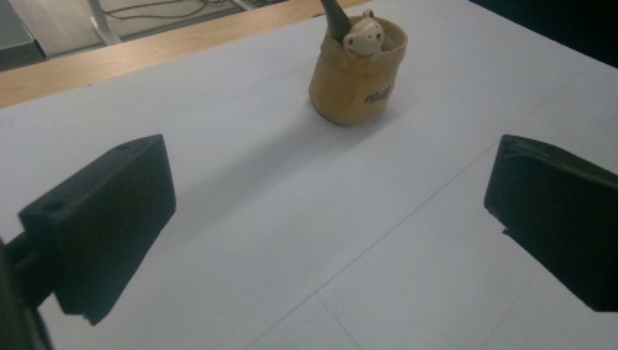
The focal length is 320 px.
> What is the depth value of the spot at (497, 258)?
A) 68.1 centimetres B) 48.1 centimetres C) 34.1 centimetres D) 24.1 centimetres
D) 24.1 centimetres
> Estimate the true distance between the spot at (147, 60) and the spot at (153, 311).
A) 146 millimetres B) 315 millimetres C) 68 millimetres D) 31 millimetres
B) 315 millimetres
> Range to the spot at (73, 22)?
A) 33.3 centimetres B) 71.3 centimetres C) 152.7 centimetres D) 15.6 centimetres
C) 152.7 centimetres
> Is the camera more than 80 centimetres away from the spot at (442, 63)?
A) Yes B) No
B) No
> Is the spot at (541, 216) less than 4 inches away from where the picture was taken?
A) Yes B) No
A) Yes
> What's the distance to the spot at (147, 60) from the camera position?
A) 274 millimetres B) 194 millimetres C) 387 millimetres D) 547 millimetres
C) 387 millimetres
